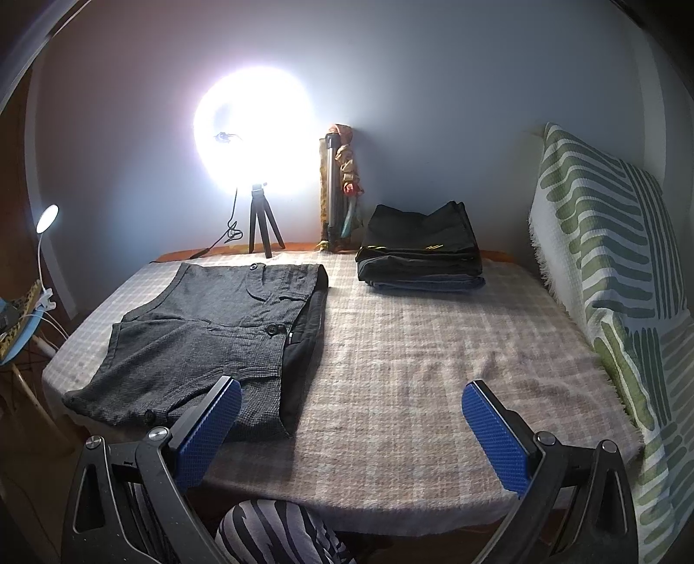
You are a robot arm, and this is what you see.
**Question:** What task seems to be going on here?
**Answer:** Folding clothes

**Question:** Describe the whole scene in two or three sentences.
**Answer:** A dark grey garment lies spread out on the left of a table covered with a plaid cloth, and a neat stack of folded dark clothes sits toward the back. A bright light and a small black tripod stand near the wall, and a green and white patterned cover is draped on the right. Two gripper jaws with blue pads reach in from the bottom of the view.

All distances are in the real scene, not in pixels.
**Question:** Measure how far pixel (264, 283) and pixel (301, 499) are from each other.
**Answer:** 41.1 centimetres.

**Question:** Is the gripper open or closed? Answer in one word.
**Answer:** Open

